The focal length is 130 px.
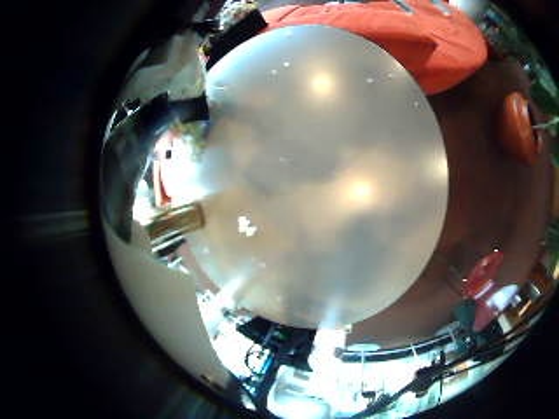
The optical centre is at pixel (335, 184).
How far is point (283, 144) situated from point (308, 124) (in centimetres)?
5.3

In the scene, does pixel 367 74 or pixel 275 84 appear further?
pixel 275 84

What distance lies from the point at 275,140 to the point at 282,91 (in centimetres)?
9.5

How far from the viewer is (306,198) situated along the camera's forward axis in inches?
8.42

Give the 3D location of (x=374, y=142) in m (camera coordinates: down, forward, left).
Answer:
(-0.064, 0.187, -0.058)

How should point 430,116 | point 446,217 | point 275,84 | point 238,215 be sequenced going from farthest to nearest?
1. point 446,217
2. point 238,215
3. point 275,84
4. point 430,116

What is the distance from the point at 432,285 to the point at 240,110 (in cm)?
190.1

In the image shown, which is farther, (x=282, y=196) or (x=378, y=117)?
(x=282, y=196)

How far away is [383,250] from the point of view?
20.6 centimetres

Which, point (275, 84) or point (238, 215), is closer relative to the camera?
point (275, 84)

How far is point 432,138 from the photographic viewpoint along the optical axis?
0.564ft

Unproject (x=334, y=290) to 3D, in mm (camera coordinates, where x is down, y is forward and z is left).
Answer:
(225, 231, 3)

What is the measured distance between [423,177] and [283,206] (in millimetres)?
239

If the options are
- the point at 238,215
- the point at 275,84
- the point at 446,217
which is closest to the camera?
the point at 275,84

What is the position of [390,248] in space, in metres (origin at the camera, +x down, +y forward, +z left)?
(0.111, 0.203, -0.095)

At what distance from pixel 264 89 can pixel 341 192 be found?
9.86 inches

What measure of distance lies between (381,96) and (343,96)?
0.200 ft

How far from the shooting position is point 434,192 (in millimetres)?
182

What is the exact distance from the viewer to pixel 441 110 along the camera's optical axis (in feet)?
2.54

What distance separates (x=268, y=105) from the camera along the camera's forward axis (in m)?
0.21

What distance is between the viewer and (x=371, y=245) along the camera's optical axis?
20.7cm

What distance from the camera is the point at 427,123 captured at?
0.557ft

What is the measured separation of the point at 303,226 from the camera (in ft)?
0.72
